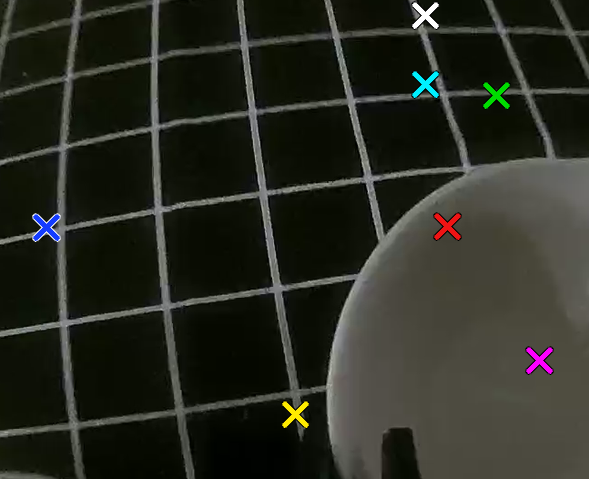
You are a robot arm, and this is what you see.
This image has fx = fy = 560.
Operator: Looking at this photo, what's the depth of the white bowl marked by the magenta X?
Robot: about 139 millimetres
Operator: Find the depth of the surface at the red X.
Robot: about 128 millimetres
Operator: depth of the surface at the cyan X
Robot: about 280 millimetres
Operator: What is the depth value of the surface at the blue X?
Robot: about 249 millimetres
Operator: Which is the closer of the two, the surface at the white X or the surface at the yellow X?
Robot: the surface at the yellow X
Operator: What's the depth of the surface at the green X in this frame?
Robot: about 279 millimetres
